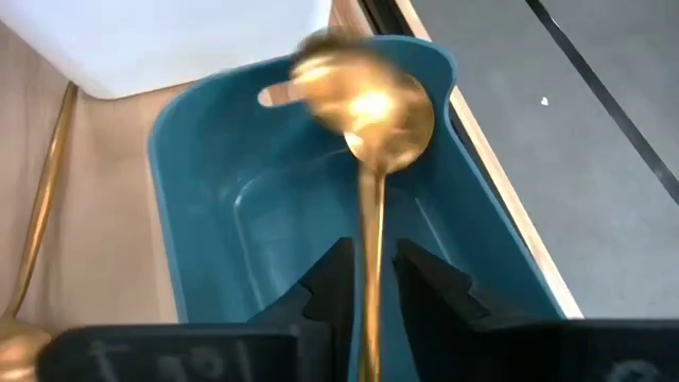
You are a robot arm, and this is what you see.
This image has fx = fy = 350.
Input: need to line up on the gold spoon at (365, 106), how much each way
Round it.
Output: 0 cm to the left; 4 cm up
Input: Tell me which way, left or right, the TCP should go for the teal bin at (212, 212).
Output: left
Input: Tell me the along-axis distance from the gripper's tips to the teal bin at (212, 212). Round it.
Output: 6 cm
